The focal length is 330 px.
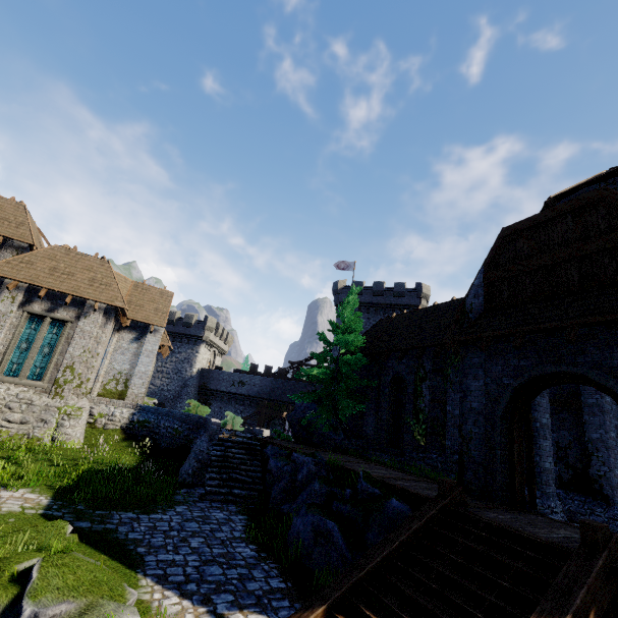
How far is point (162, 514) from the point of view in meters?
10.1

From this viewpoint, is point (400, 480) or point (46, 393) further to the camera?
point (46, 393)

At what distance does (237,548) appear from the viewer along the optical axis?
338 inches

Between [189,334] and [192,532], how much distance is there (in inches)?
1460

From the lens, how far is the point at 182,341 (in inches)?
1733

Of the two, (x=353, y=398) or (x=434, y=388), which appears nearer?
(x=434, y=388)

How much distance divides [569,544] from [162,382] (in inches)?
1719

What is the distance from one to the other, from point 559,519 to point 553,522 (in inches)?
32.1

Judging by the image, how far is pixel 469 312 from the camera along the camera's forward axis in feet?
39.4

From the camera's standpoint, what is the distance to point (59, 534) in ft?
24.2

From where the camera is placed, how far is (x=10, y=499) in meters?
9.03

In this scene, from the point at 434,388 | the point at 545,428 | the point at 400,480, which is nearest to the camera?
the point at 400,480

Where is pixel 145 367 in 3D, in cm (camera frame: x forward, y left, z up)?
(2252, 1129, -401)

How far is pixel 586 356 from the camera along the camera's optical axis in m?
8.53

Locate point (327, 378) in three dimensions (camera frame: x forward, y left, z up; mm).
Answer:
(19071, -1068, -4062)

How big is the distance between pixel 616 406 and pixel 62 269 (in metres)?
30.4

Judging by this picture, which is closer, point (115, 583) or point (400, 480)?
point (115, 583)

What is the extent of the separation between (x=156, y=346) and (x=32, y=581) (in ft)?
63.6

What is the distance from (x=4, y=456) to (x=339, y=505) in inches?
560

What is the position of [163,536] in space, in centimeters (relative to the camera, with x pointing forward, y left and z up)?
(860, 382, -596)

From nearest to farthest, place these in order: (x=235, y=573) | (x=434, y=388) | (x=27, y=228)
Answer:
(x=235, y=573) < (x=434, y=388) < (x=27, y=228)

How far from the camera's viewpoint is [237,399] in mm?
42438

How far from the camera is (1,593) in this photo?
4.76 metres
